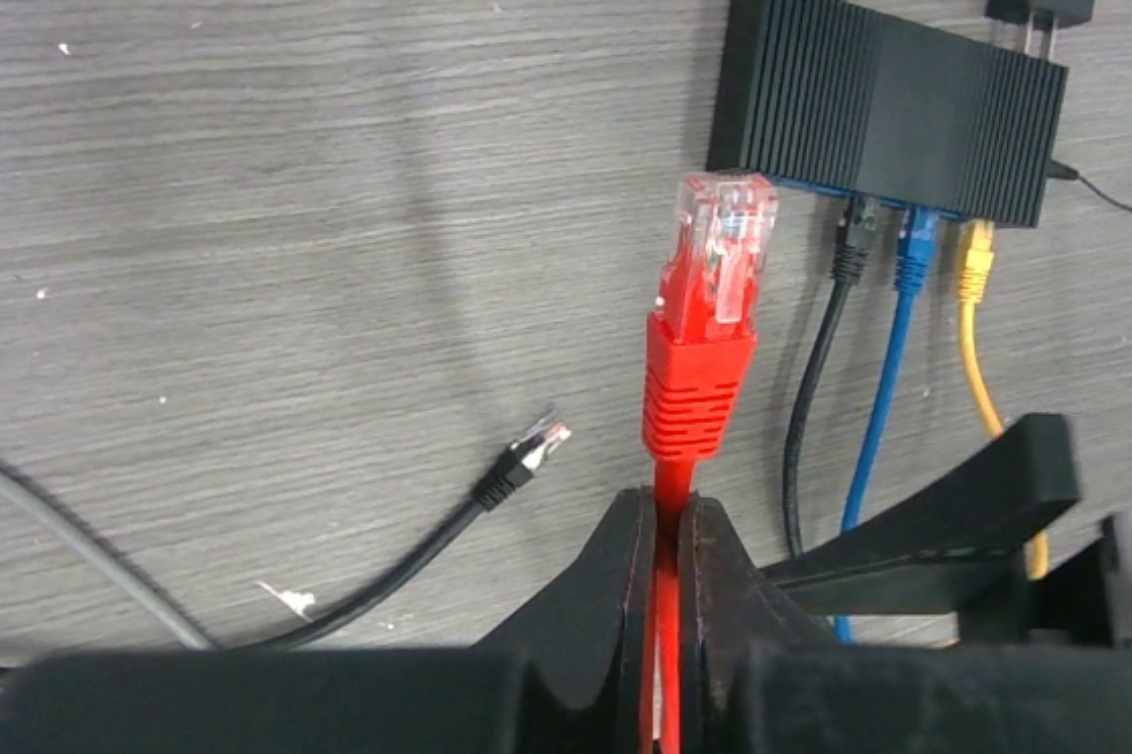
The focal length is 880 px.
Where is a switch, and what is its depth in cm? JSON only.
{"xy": [882, 106], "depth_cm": 32.3}
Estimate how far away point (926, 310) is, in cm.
38.2
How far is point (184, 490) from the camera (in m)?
0.289
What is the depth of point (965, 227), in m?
0.367
